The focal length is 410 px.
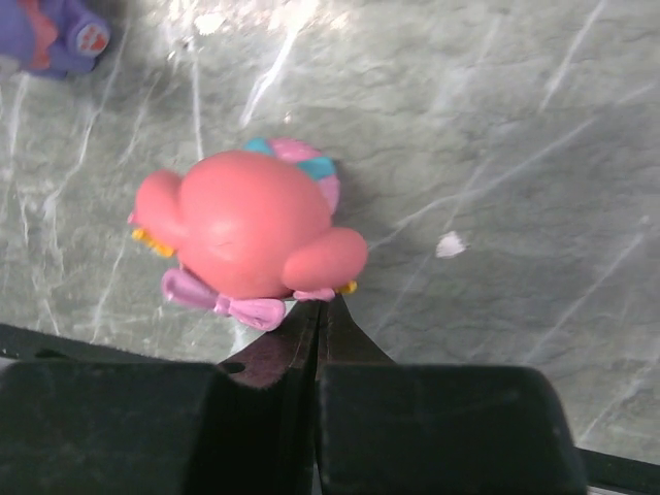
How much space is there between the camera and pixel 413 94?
12.5 centimetres

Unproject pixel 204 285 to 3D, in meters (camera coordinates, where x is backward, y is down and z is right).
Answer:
(-0.107, 0.011, -0.035)

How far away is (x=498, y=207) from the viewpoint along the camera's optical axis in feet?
0.43

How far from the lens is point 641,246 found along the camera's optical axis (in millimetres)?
127

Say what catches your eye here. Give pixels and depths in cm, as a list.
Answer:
- grey marbled table (495, 155): 12.6 cm
- pink hooded figurine (248, 232): 9.6 cm

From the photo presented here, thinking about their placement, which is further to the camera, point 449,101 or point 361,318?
point 361,318

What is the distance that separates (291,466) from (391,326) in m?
0.09

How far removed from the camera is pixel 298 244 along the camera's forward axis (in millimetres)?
101

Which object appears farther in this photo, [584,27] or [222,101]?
[222,101]

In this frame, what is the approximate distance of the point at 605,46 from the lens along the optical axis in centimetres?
11.2

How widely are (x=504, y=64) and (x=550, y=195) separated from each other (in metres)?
0.04

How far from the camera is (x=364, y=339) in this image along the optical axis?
9.3 cm

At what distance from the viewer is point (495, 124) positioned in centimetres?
12.3

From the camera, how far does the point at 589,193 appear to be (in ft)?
0.41

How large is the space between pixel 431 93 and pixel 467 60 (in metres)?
0.01

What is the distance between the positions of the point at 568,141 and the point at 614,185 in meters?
0.02

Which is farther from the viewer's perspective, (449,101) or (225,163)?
(449,101)

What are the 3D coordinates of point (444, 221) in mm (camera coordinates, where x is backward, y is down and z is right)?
(-135, -8, 36)
